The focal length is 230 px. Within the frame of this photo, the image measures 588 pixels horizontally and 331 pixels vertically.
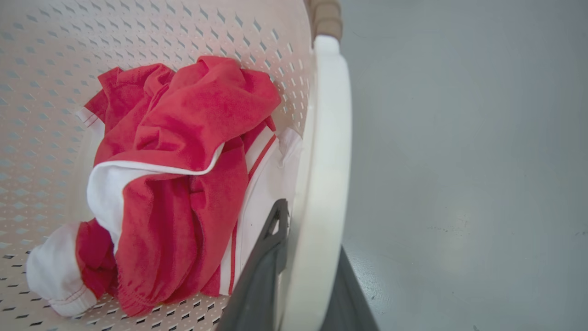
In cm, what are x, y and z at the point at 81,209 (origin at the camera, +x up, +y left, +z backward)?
(-4.7, 23.0, -23.7)

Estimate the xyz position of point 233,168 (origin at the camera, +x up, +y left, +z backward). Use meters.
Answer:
(-0.002, 0.041, -0.156)

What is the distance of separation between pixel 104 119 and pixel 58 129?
4.1 centimetres

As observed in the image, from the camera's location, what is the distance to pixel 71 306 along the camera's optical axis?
0.15m

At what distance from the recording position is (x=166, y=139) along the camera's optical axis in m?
0.13

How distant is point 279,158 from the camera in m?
0.18

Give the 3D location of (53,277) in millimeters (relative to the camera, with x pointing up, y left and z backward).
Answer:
(-74, 159, -140)

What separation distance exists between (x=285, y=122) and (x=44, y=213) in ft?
0.83

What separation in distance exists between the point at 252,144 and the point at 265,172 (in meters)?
0.02

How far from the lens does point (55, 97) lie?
0.610 feet

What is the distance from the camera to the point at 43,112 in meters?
0.18

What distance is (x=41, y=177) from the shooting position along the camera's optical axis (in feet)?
0.67

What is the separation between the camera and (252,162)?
0.17 metres

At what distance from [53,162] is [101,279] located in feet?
0.45

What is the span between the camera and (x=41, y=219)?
20.7cm

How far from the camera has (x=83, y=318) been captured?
0.15 metres
